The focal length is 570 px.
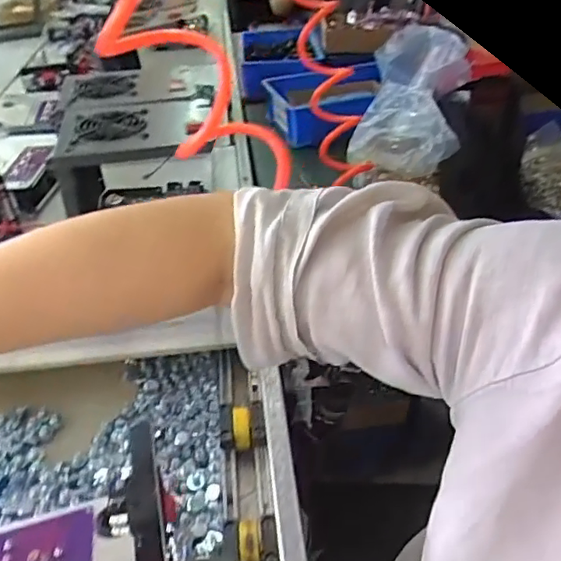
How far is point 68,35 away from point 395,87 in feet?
3.415

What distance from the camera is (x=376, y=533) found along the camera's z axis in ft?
3.989

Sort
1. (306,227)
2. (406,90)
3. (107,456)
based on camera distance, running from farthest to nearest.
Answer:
(406,90) > (107,456) > (306,227)

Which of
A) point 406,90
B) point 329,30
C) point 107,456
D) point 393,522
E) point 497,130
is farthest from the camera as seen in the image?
point 329,30

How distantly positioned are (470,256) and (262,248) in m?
0.105

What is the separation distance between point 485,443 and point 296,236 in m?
0.136

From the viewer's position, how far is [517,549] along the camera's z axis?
0.277m

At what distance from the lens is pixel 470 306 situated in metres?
0.277

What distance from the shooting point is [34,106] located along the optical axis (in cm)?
121.5

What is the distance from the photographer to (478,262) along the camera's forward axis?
0.906ft

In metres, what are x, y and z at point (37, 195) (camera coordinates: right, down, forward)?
(-0.421, -0.148, 0.995)

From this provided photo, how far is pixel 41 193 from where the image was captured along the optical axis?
98.9cm

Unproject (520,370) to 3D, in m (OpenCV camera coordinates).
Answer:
(0.106, 0.040, 0.252)

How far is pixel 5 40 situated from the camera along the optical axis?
5.883 feet

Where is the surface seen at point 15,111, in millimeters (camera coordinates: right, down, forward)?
(-564, -359, 1223)

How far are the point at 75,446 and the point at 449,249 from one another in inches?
23.39

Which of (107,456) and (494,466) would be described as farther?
(107,456)

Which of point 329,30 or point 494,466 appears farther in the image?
point 329,30

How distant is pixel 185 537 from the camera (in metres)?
0.568

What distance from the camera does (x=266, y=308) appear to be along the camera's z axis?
30.8 centimetres

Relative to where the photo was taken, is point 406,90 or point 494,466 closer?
point 494,466

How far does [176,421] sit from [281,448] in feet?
0.549

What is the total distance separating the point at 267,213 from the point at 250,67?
3.375 feet
